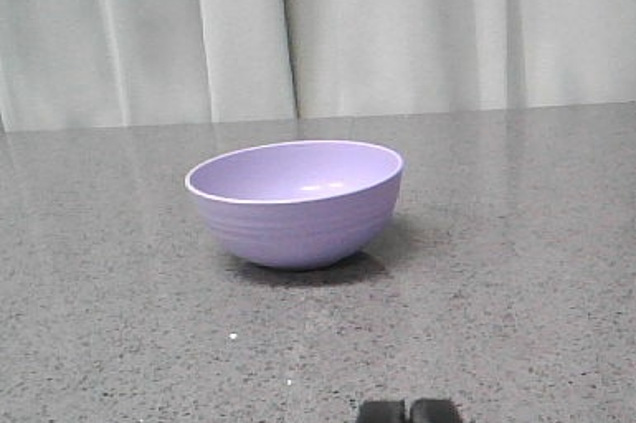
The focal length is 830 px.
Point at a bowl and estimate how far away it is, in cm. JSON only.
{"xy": [286, 204], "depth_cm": 45.0}
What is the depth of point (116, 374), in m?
0.398
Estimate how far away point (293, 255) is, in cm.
48.0
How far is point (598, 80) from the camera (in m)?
0.919
